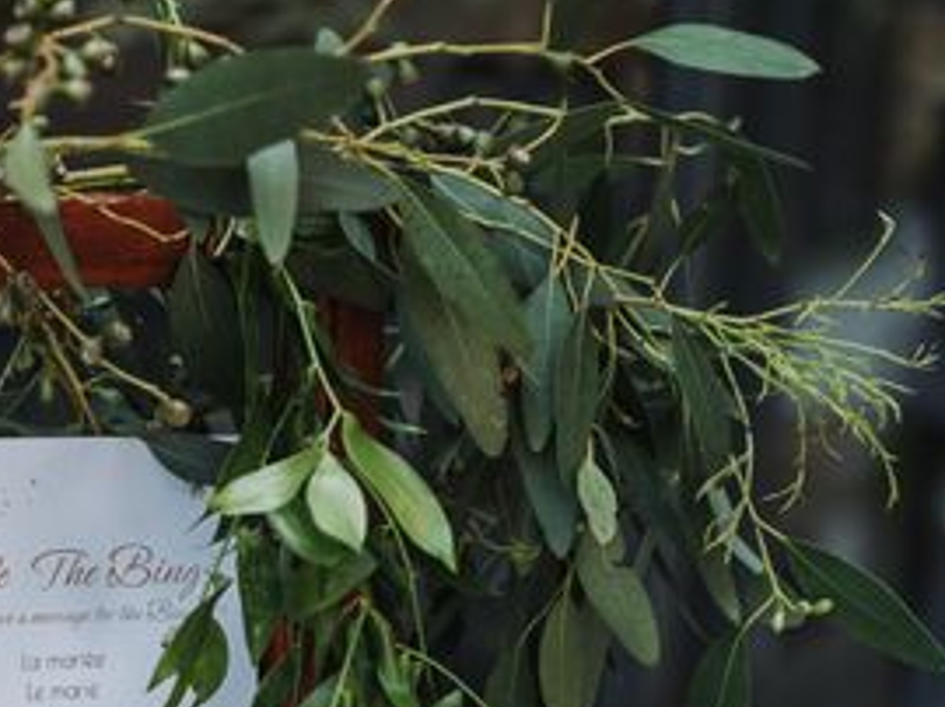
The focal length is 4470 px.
1. Tell me the distance from the viewpoint to point (365, 169).
151 cm
2. Where along the depth axis is the eucalyptus leaf at (250, 103), counting from the camera?
144 cm
3. What's the distance from my viewpoint to point (586, 358)?
156 cm
